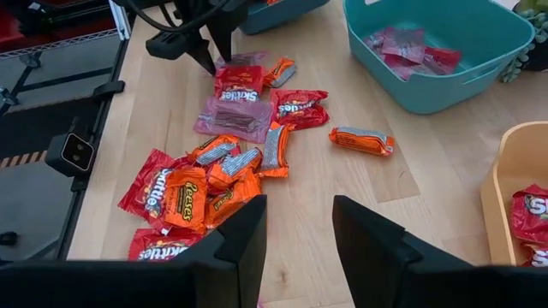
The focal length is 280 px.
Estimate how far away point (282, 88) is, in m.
0.423
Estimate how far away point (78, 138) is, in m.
0.382
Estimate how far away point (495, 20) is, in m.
0.330
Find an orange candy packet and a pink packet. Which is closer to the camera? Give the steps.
Orange candy packet: pixel (370, 141), depth ~ 32.3 cm
Pink packet: pixel (241, 119), depth ~ 39.4 cm
Compare the depths: 32.3 < 39.4
Answer: orange candy packet
